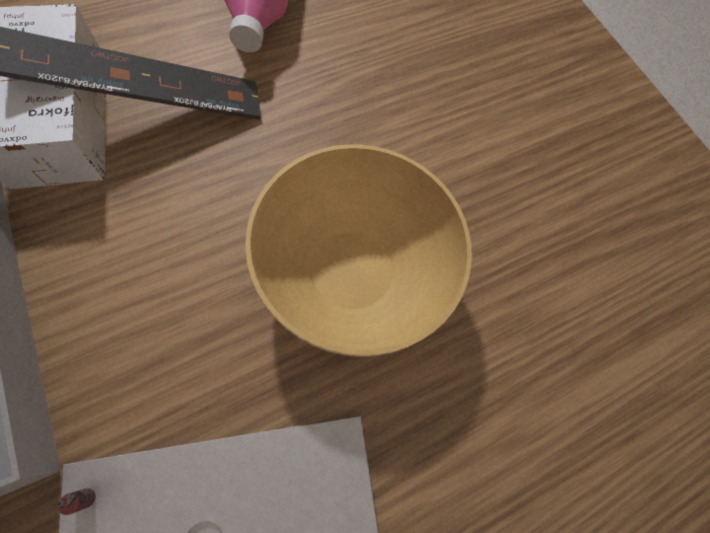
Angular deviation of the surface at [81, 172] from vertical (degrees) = 0°
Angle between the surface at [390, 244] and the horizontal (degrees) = 33°
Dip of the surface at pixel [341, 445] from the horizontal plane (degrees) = 0°
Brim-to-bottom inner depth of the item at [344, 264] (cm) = 6 cm
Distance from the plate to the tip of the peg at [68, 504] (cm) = 2 cm
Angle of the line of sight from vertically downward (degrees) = 21°
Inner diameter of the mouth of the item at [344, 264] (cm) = 16 cm
